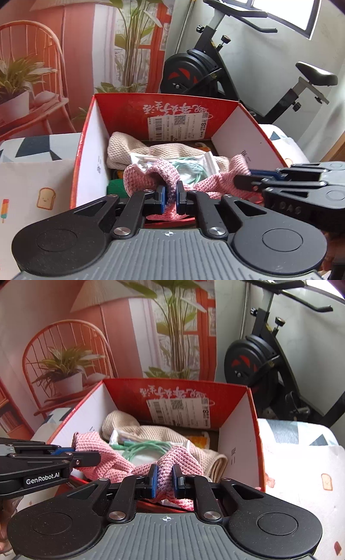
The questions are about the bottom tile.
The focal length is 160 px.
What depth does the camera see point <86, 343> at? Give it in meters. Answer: Depth: 0.517 meters.
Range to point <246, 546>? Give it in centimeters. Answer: Point <246, 546> sits about 3.7 centimeters away.
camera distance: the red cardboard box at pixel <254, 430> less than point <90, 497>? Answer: No.
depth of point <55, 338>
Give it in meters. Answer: Roughly 0.444 meters.
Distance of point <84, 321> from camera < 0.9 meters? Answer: Yes.
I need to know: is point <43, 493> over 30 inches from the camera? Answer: No.
